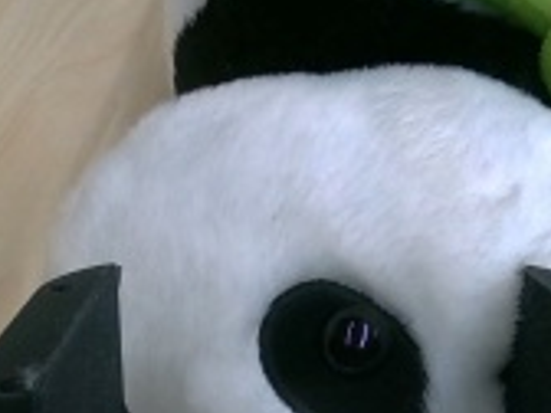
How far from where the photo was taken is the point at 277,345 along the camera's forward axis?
9.3 centimetres

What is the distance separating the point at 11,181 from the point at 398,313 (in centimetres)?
16.6

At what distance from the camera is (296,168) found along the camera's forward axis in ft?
0.32

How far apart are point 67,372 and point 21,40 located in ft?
0.69

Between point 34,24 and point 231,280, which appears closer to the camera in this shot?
point 231,280

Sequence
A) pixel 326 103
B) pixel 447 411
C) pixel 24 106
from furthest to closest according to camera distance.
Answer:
pixel 24 106, pixel 326 103, pixel 447 411

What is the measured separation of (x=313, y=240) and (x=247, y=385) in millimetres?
21

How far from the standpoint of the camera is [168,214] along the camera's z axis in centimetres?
10.2

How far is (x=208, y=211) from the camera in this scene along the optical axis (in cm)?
10.1

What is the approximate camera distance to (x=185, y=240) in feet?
0.33

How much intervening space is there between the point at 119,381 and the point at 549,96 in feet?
0.33

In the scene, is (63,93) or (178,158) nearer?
(178,158)

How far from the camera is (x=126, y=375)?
0.326 ft

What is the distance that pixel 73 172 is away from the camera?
8.96 inches

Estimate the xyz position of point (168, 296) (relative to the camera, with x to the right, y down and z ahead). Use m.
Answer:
(-0.015, 0.013, 0.098)

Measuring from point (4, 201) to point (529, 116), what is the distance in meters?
0.16

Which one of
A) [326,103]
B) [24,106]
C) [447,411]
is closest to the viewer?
[447,411]

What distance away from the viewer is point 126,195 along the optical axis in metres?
0.11

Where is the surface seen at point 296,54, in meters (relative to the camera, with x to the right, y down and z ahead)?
(0.004, -0.032, 0.155)

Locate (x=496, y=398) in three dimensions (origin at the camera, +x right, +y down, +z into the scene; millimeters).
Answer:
(29, 25, 92)

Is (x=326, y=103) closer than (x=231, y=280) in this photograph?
No

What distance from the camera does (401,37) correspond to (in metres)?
0.15

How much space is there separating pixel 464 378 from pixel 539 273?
0.054 ft
